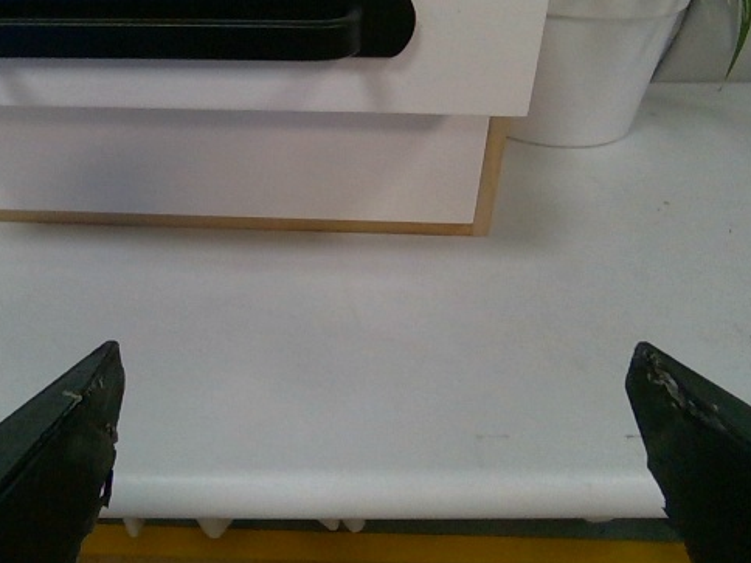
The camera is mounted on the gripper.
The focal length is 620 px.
You're looking through the wrist camera. How would you move to aim straight at the drawer @ <469, 10>? Tell me briefly.

I'd say 0.054 meters to the right and 0.018 meters up.

Give me the depth of the drawer @ <469, 10>. Tell me briefly.

Looks like 0.247 meters.

